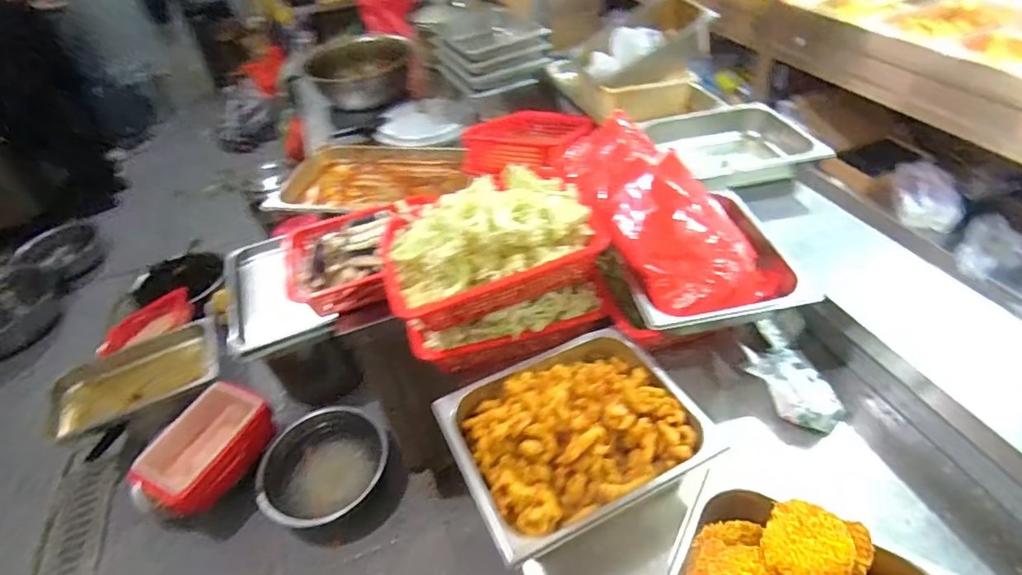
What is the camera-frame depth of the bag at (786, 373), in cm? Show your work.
Edges: (753, 324), (836, 425)
Physical span across the view ≈ 21.0 cm
Span in the image = sqrt((836 - 753)^2 + (425 - 324)^2) = 131 px
Focal length ≈ 520 px
Depth = focal length * physical span / span in the image = 520 * 21.0 / 131 = 83.4 cm
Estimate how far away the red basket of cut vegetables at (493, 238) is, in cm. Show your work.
Edges: (386, 297), (595, 215)
Physical span across the view ≈ 37.7 cm
Span in the image = sqrt((595 - 386)^2 + (297 - 215)^2) = 225 px
Depth = focal length * physical span / span in the image = 520 * 37.7 / 225 = 87.1 cm
